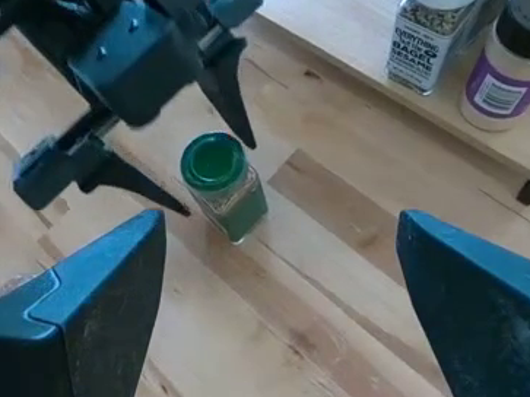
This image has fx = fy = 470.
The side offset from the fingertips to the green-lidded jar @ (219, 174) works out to 2.4 centimetres to the left.
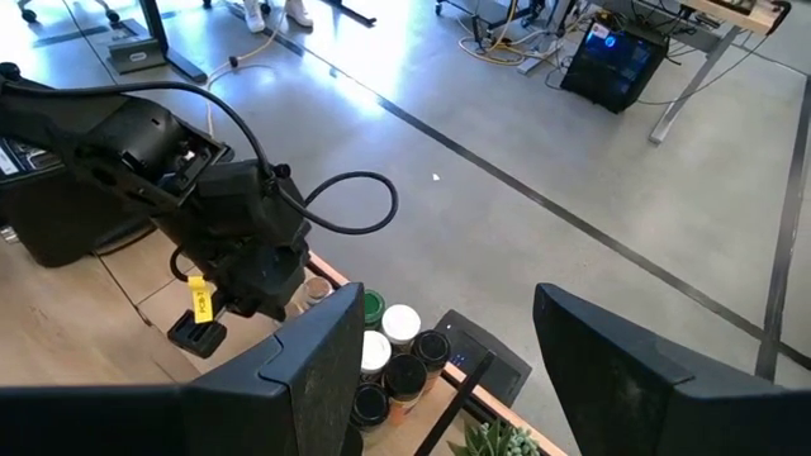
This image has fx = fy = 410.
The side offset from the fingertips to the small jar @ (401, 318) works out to 2.5 centimetres to the left.
